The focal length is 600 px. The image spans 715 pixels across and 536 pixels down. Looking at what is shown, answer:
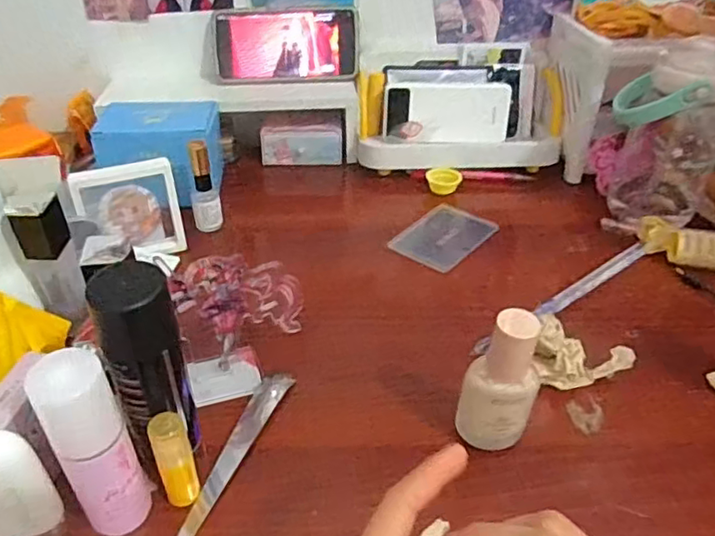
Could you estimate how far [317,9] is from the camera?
70.1cm

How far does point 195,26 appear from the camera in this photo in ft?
2.295

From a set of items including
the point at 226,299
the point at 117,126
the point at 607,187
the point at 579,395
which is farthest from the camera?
the point at 607,187

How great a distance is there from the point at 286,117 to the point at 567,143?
1.072 ft

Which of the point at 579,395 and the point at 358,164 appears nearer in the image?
the point at 579,395

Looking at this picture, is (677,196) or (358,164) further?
(358,164)

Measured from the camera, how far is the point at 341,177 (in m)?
0.737

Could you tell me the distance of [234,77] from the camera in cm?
71.4

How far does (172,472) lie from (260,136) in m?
0.446

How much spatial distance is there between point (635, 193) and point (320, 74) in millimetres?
371

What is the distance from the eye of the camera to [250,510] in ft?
1.199

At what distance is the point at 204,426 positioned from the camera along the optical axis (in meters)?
0.412

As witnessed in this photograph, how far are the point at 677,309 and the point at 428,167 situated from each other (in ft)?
0.964

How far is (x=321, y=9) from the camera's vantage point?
70.1 cm

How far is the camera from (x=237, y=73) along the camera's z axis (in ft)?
2.342

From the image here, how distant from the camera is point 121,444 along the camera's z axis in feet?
1.028

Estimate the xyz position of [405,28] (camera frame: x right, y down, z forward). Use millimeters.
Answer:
(54, -282, 727)

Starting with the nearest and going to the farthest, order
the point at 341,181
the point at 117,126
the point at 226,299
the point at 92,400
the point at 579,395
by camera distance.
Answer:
the point at 92,400, the point at 226,299, the point at 579,395, the point at 117,126, the point at 341,181

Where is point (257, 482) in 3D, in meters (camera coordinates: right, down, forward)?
(-0.065, 0.138, 0.378)

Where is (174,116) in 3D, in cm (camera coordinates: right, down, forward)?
(-19.0, -15.5, 61.2)

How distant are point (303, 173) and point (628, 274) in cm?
37.8

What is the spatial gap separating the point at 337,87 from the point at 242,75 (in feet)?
0.370

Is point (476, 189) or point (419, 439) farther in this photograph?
point (476, 189)
